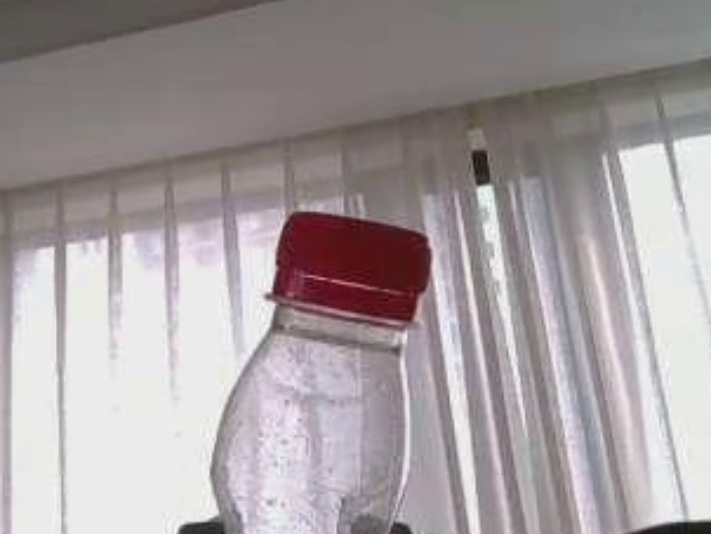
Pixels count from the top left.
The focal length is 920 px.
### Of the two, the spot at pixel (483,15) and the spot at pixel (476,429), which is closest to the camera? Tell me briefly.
The spot at pixel (483,15) is nearer the lens.

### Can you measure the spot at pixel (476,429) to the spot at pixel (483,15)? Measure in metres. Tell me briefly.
Around 1.08 meters, point to point.

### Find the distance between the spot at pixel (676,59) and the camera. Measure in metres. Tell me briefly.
Maybe 2.60 meters.

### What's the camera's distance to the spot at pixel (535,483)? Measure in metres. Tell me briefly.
2.49 meters.

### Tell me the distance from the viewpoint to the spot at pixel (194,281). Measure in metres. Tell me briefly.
The camera is 2.80 meters from the spot at pixel (194,281).

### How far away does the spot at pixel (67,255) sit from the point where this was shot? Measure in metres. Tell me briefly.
Close to 2.89 meters.

